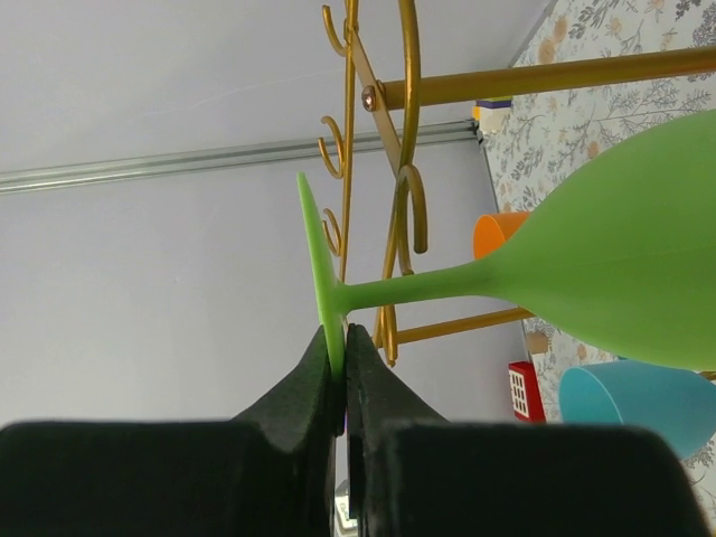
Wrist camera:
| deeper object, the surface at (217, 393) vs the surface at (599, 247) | The surface at (217, 393) |
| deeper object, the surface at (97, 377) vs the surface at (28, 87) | The surface at (97, 377) |
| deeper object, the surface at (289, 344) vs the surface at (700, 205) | The surface at (289, 344) |
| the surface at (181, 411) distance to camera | 826 mm |
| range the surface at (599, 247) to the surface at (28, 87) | 764 mm |
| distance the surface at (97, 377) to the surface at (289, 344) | 336 mm |
